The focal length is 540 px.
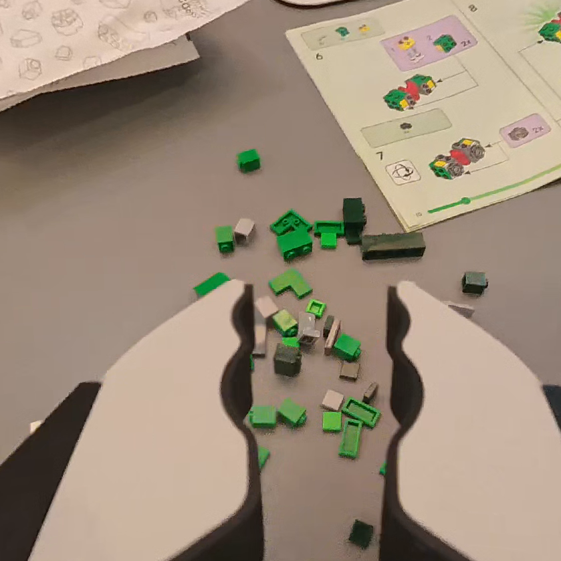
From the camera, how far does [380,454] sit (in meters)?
0.222

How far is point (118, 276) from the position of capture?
274mm

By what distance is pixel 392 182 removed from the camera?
0.301 metres

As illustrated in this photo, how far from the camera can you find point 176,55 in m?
0.332

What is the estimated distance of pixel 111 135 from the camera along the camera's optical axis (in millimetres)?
326

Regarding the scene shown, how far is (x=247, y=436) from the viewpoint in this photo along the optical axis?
0.268ft

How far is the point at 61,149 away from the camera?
321mm

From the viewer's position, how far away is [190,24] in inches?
12.30

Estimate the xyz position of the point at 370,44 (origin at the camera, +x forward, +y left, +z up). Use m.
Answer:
(0.366, -0.061, 0.153)

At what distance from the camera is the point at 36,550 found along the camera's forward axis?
6.6cm
